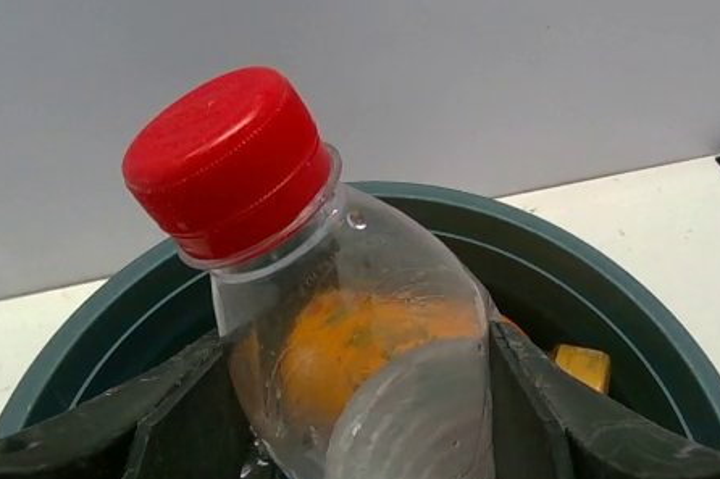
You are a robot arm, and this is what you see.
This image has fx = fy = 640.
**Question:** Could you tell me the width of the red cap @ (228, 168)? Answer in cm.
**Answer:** about 3.1cm

